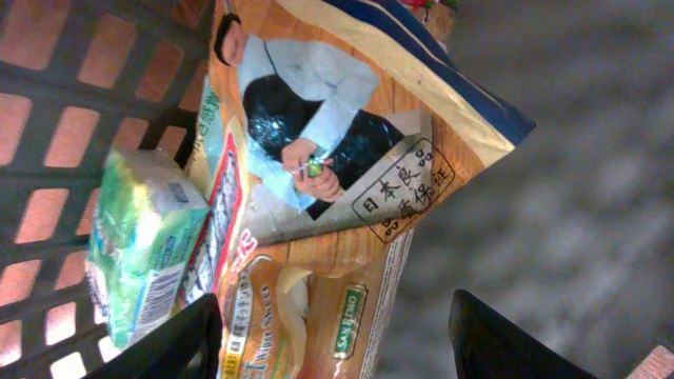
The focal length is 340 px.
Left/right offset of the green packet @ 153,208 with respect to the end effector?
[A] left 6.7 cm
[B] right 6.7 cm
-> [A] left 6.7 cm
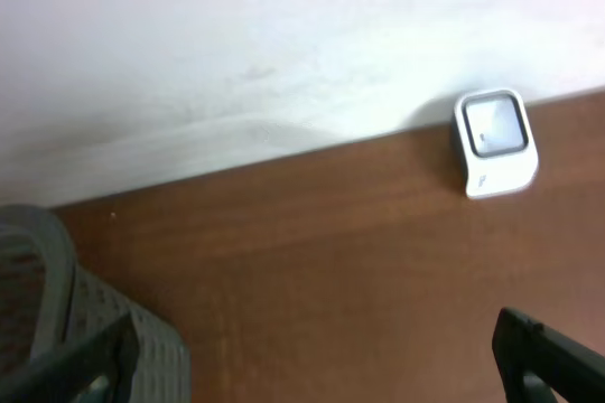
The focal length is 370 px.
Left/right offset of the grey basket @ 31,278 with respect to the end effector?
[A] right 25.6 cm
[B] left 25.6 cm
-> [B] left 25.6 cm
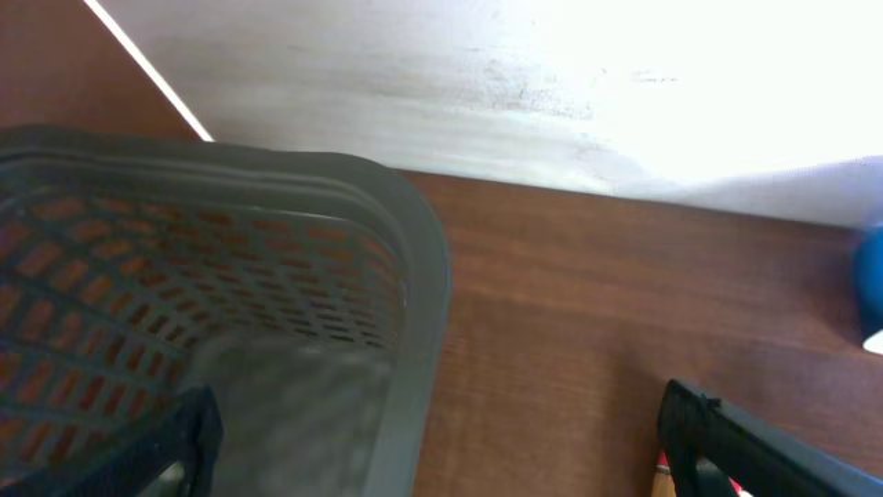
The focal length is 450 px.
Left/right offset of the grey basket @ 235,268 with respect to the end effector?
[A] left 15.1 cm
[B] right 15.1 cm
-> [A] left 15.1 cm
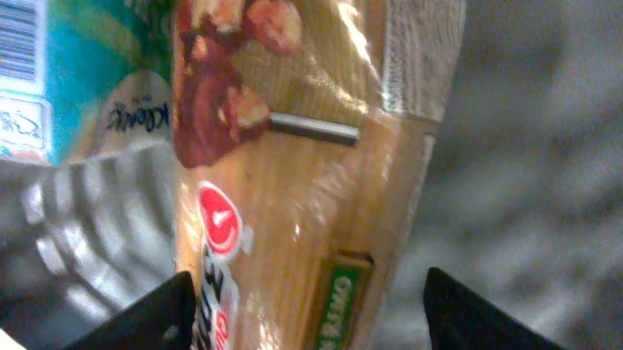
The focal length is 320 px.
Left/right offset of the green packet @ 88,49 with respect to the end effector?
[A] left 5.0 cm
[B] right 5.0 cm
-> [A] left 5.0 cm
